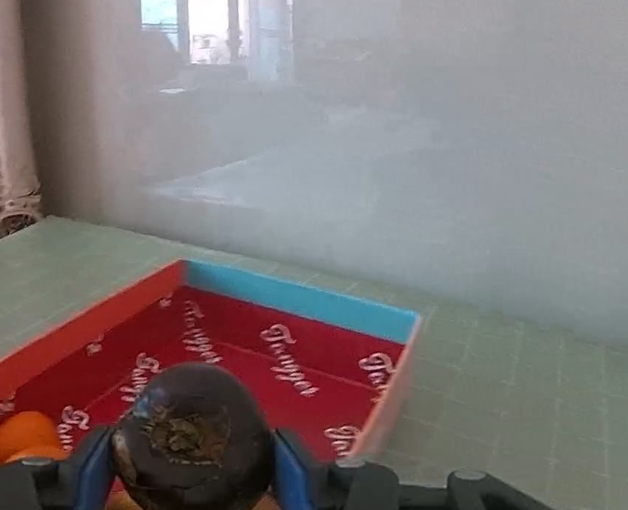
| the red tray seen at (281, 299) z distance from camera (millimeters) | 366 |
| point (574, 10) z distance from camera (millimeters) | 402 |
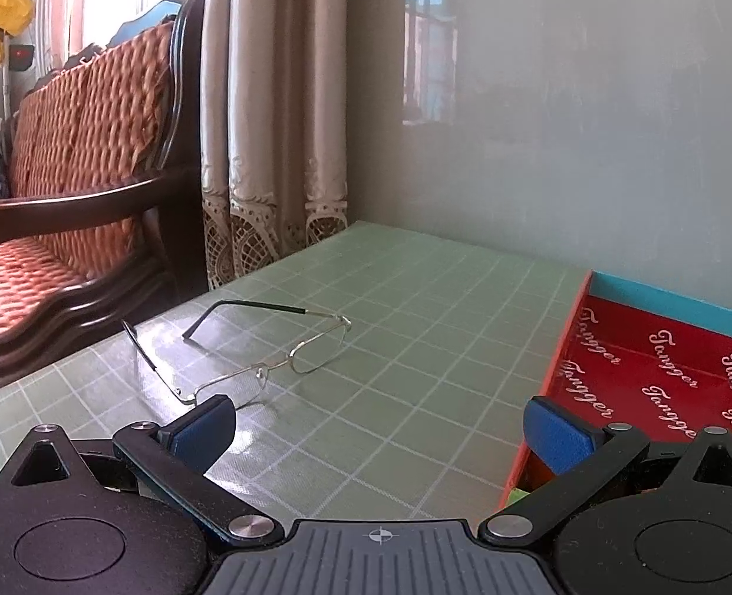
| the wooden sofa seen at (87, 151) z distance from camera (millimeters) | 831 |
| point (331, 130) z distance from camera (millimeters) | 585 |
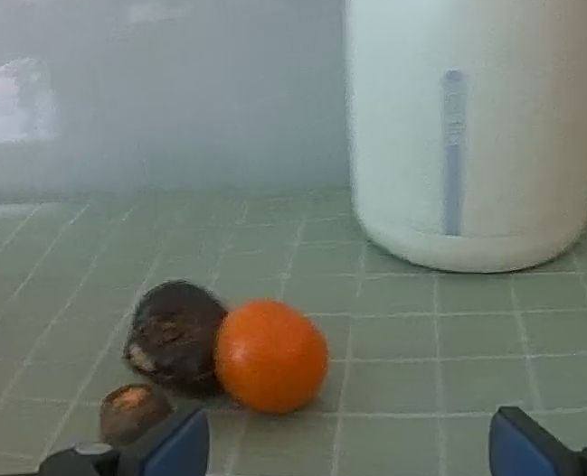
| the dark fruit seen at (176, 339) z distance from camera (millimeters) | 267 |
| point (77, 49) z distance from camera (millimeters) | 466 |
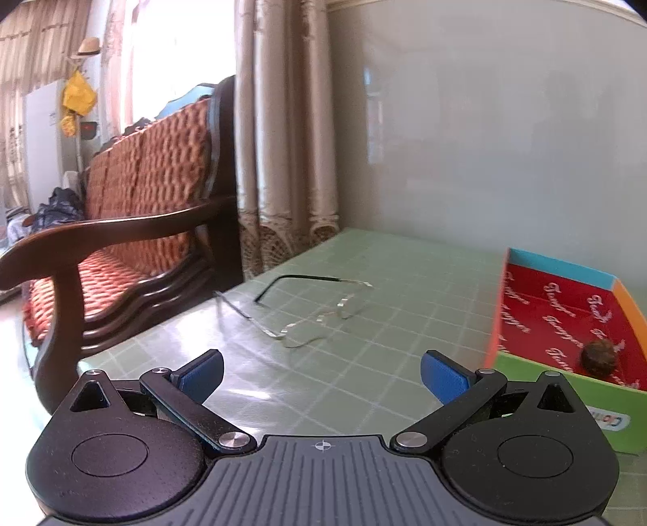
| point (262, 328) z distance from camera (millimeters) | 300 |
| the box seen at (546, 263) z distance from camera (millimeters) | 316 |
